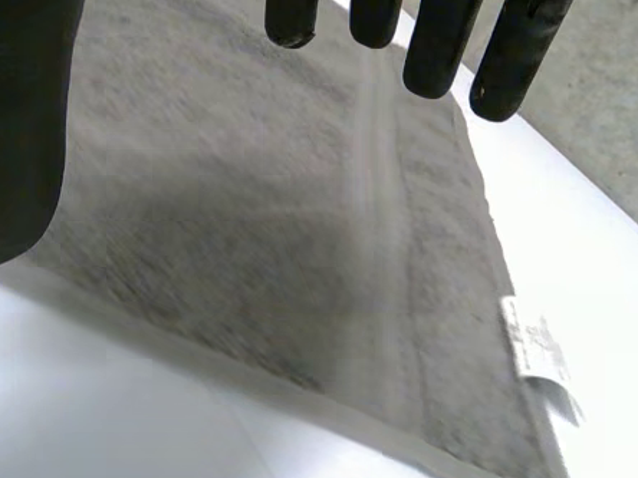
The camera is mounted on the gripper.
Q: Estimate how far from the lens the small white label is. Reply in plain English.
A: 26.8cm or so.
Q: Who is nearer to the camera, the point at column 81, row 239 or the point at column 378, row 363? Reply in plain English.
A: The point at column 81, row 239 sits closer.
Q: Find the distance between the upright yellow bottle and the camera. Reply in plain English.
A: The camera can't see the upright yellow bottle from here.
